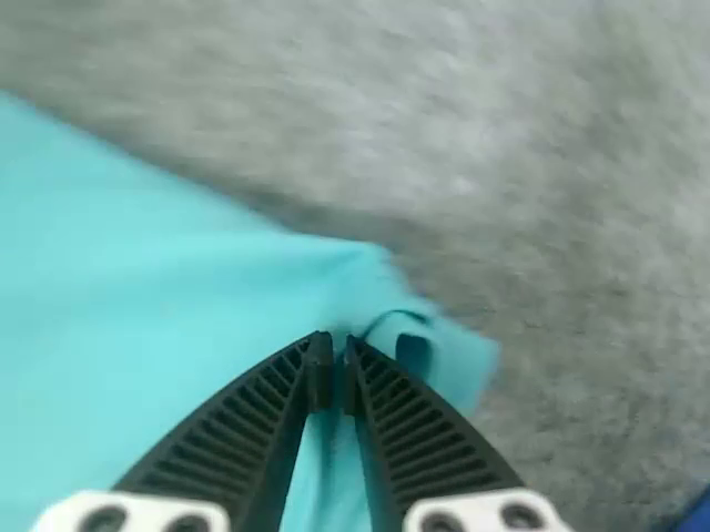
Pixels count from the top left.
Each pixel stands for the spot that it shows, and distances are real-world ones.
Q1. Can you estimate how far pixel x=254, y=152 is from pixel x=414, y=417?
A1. around 104 mm

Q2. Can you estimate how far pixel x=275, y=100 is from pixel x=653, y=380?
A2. around 159 mm

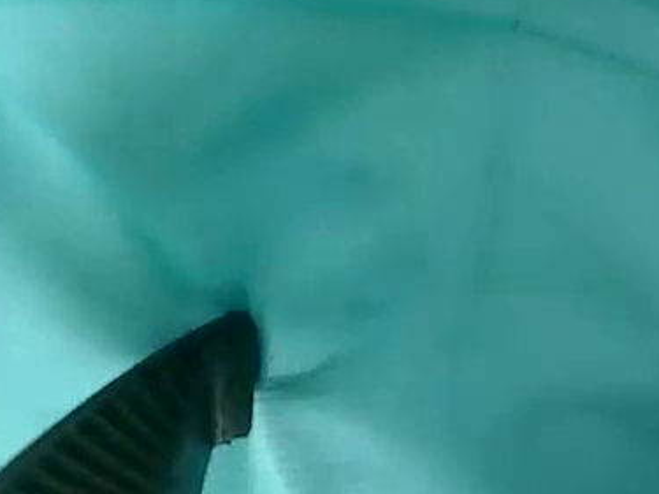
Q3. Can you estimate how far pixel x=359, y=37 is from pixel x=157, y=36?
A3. around 28 mm

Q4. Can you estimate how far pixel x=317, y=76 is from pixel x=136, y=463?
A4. around 56 mm

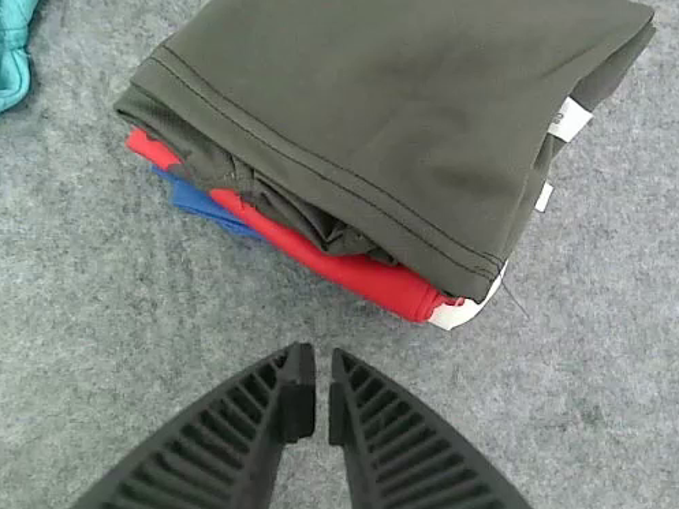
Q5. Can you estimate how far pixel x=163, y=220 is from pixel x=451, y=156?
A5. around 128 mm

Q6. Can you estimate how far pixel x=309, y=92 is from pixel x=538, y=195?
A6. around 99 mm

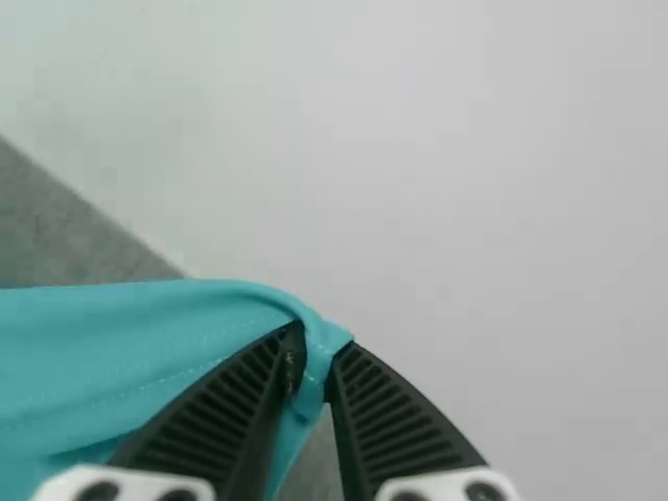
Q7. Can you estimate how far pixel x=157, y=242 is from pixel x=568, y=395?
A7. around 334 mm

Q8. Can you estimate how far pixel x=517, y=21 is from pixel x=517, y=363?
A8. around 234 mm

